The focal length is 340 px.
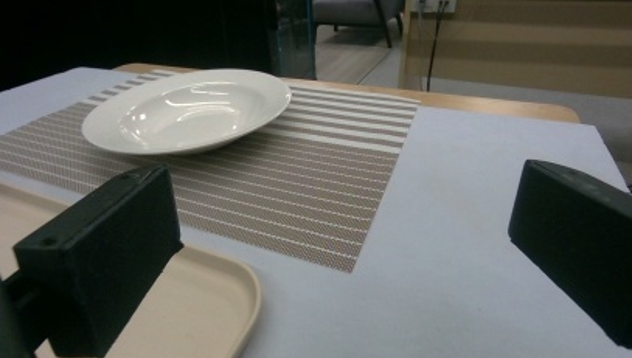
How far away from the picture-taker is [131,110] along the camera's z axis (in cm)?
38.1

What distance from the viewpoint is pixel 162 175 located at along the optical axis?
82 mm

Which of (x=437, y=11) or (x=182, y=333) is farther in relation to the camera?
(x=437, y=11)

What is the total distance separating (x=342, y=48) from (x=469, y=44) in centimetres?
203.1

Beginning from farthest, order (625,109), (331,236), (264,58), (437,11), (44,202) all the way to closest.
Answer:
1. (625,109)
2. (264,58)
3. (437,11)
4. (44,202)
5. (331,236)

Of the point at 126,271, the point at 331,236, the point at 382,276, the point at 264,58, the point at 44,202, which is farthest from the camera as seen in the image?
the point at 264,58

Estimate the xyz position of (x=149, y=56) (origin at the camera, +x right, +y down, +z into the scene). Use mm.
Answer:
(-605, -447, 1229)

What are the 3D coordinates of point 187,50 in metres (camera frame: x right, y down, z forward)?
(-0.511, -0.511, 1.339)

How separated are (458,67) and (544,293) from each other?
4.639 feet

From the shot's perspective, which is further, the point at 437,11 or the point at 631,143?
the point at 631,143

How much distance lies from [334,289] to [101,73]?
1.949 feet

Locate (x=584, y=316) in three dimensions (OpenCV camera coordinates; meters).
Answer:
(0.146, 0.075, 0.180)

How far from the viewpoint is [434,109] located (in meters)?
0.406

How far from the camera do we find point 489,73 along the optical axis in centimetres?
138.3

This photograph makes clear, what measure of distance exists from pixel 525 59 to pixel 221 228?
4.848 feet

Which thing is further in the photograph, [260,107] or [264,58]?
[264,58]

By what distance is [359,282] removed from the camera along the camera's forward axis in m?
0.208

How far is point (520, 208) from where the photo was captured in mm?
89

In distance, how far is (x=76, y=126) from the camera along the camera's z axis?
413 millimetres

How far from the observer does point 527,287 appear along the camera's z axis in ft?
0.647

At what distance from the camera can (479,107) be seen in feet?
1.460

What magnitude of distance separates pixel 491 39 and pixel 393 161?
129.5 cm
